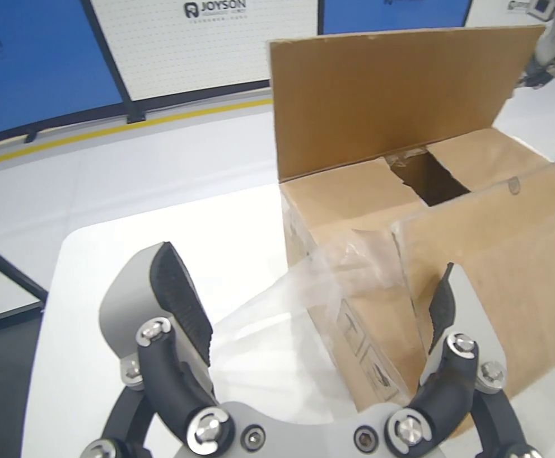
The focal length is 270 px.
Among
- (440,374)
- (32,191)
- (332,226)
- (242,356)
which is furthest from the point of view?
(32,191)

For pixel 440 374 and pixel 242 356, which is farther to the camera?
pixel 242 356

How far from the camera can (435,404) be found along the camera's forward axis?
58 mm

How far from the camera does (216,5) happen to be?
1.88 meters

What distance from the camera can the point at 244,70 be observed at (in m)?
2.20

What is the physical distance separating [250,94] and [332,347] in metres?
2.50

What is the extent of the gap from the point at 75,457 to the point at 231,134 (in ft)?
6.37

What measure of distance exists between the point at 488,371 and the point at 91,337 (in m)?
0.43

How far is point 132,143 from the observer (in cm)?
197.1

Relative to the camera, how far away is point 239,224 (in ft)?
1.52

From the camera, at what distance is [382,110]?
25.1 cm

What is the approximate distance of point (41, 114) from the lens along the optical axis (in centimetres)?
203.5

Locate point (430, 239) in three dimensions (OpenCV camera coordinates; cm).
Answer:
(7.8, 0.5, 12.9)

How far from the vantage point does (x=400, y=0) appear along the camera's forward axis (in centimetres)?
208.6

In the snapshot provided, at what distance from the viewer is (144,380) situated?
71 millimetres

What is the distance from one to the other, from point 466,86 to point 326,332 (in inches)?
11.53

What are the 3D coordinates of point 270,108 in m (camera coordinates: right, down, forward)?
(-0.054, -0.951, 2.204)

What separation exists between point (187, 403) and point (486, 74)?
36.6 centimetres

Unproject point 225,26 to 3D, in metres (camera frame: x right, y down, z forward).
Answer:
(-0.366, -1.414, 1.974)

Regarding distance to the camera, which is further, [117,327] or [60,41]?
[60,41]

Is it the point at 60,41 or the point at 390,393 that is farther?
the point at 60,41

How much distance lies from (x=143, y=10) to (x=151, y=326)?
237.2 cm

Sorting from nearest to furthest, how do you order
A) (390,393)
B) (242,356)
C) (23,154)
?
(390,393)
(242,356)
(23,154)
